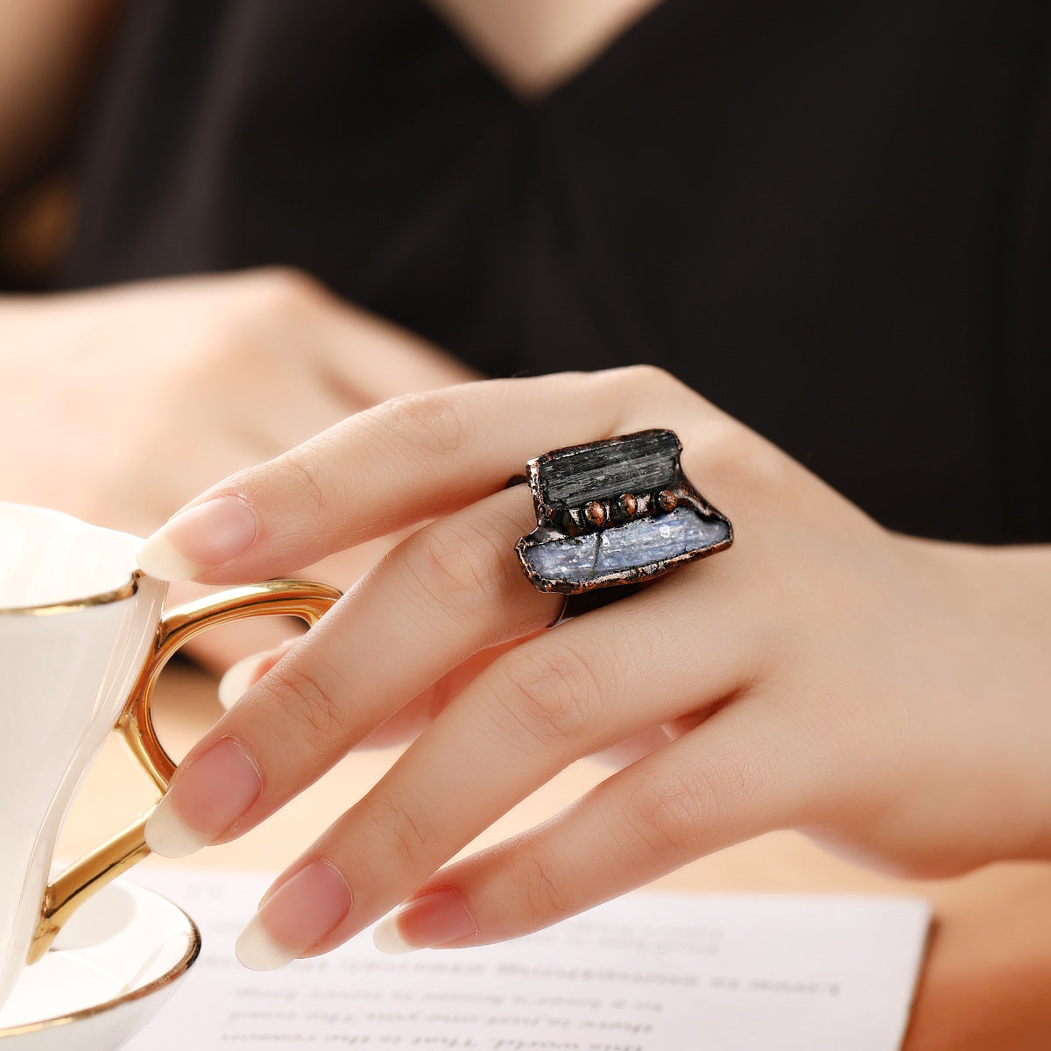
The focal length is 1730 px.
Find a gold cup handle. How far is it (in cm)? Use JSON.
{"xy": [146, 735], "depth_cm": 26.1}
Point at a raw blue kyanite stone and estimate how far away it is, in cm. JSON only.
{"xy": [626, 546], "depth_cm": 26.0}
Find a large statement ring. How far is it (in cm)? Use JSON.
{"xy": [616, 515], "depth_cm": 26.1}
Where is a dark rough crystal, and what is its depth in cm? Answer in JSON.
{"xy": [610, 469], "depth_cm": 26.2}
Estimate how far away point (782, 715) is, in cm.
27.5
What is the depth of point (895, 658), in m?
0.291
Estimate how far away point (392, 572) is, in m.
0.261
